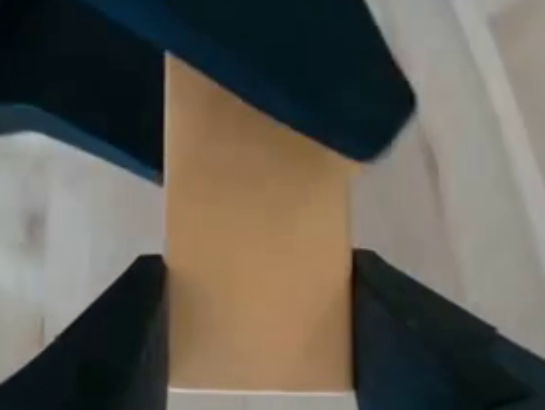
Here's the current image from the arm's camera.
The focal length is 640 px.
Estimate the distance between the camera and point (187, 316).
Options: 5 cm | 34 cm | 18 cm | 10 cm

10 cm

I'd like to know the distance between point (300, 371) and point (10, 180).
Options: 297 cm | 48 cm | 161 cm | 88 cm

48 cm

How far are point (406, 28) and point (429, 239) from each other?
Options: 12 cm | 18 cm | 8 cm | 5 cm

12 cm

Point (254, 83) and point (187, 316): distance?
Options: 4 cm | 8 cm | 16 cm | 2 cm

4 cm

depth from camera for point (254, 83)
Options: 12 cm | 8 cm

8 cm

